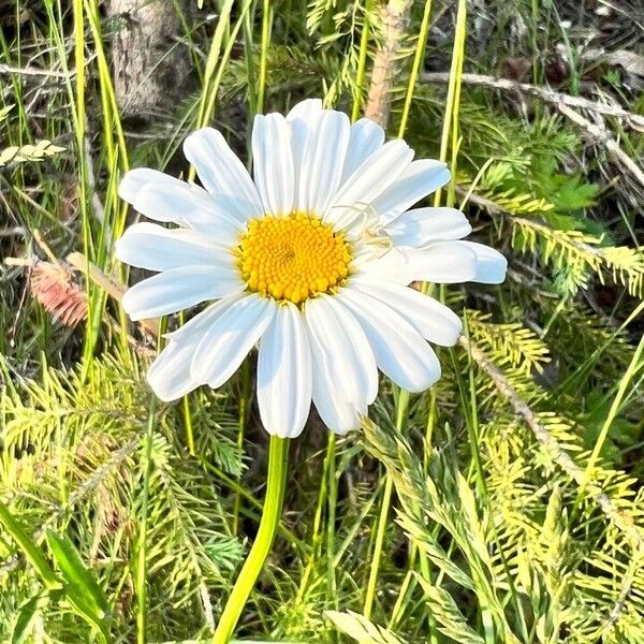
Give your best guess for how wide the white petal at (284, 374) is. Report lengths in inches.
About 0.3 inches
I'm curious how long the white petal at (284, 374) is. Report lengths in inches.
About 0.7 inches
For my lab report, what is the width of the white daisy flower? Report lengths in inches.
About 2.1 inches
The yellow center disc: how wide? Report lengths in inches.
About 0.6 inches
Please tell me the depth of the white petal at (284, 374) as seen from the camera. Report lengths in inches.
About 6.3 inches
